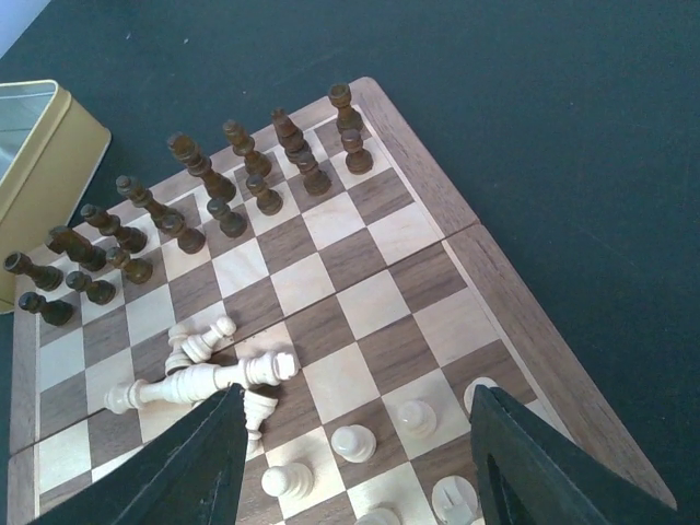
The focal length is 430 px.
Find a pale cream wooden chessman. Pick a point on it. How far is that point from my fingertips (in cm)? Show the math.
Where the fingertips would meet: at (358, 412), depth ≈ 9.6 cm
Pale cream wooden chessman: at (190, 385), depth ≈ 20.6 cm
Ahead = object depth - fingertip depth = 20.6 - 9.6 = 11.0 cm
Right of the fingertips ≈ -7.8 cm
Down from the fingertips ≈ 2.6 cm
Distance = sqrt(ahead^2 + right^2 + down^2) = sqrt(11.0^2 + (-7.8)^2 + 2.6^2) = 13.7 cm
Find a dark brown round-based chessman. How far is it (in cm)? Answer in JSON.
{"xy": [47, 278], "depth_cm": 27.7}
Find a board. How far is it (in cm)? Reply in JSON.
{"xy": [377, 278], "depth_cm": 22.5}
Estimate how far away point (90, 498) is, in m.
0.054
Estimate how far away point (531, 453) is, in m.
0.064
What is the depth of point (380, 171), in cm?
25.6
